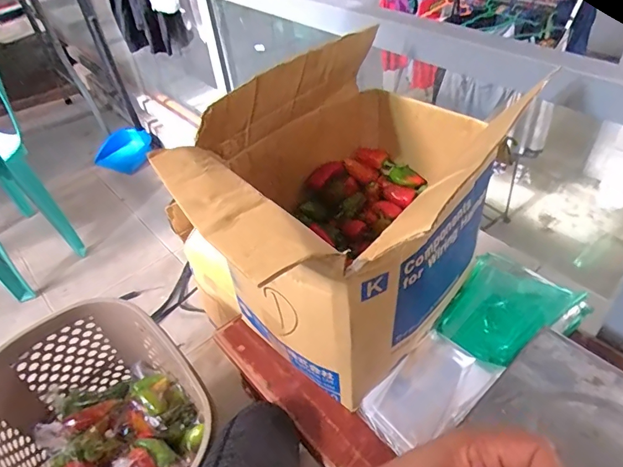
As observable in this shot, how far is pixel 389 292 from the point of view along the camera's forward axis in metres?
0.503

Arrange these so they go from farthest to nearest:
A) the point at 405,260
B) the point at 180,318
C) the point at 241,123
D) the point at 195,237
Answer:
the point at 180,318, the point at 195,237, the point at 241,123, the point at 405,260

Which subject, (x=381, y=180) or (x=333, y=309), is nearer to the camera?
(x=333, y=309)

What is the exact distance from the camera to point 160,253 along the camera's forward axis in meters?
1.587

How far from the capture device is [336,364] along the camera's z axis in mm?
586

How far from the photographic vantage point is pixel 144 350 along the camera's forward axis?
102.6cm

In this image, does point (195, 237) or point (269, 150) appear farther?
point (195, 237)

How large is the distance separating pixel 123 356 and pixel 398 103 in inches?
31.72

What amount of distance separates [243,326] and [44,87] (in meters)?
2.321

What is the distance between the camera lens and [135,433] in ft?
2.914

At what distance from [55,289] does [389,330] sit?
1404 millimetres

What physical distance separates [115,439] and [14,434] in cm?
17.5

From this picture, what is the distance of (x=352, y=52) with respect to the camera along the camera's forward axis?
68.4 cm

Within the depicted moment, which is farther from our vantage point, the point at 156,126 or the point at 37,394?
the point at 156,126

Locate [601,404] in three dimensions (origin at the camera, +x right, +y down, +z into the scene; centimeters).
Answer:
(34.1, 20.1, 51.5)

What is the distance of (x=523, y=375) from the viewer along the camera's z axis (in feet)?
1.802

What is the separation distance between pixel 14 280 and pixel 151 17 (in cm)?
101.9

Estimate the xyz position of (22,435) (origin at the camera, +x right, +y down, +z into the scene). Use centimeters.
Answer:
(-54.5, 38.2, 84.4)

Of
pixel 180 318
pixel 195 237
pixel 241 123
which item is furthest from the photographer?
pixel 180 318

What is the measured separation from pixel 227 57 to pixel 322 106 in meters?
0.768

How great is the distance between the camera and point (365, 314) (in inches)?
20.09

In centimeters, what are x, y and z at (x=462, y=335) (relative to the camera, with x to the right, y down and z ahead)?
(24.7, 16.6, 71.8)

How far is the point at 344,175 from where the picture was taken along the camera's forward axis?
2.700 ft
